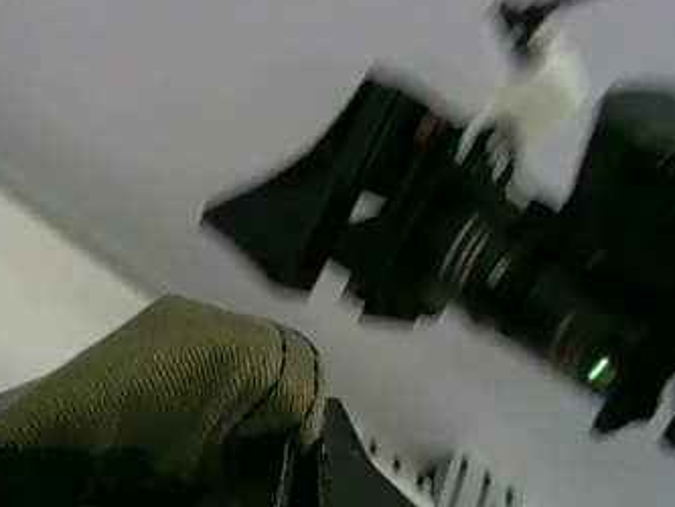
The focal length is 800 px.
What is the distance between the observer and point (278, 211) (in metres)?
0.363

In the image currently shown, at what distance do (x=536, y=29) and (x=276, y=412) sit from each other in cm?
28.6

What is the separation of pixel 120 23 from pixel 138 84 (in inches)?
2.11

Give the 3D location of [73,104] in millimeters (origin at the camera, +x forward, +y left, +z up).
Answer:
(755, 250, 140)

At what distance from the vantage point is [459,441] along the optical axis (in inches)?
32.04

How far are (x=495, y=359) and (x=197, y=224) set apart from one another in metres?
0.314

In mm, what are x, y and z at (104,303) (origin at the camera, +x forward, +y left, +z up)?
(727, 216, -46)

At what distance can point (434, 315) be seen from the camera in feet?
1.229

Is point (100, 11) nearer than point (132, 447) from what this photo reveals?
No

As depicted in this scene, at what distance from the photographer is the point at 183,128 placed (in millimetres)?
730

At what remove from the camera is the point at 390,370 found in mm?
792

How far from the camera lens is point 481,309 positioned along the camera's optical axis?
0.337 meters

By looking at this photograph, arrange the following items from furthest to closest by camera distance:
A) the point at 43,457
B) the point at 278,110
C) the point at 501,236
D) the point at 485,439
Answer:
the point at 485,439
the point at 278,110
the point at 501,236
the point at 43,457

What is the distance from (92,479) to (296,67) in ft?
1.930

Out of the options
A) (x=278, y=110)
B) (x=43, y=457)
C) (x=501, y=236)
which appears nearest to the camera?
(x=43, y=457)

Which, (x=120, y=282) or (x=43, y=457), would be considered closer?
(x=43, y=457)

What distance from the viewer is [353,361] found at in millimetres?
801

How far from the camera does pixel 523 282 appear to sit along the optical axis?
327mm

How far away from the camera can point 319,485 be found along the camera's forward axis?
101 mm

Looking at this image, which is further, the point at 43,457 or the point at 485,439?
the point at 485,439

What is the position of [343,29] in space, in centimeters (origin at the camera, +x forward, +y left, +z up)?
(63.9, -0.4, 17.4)

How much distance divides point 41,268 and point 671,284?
57.7 cm

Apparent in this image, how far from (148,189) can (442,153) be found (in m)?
0.493
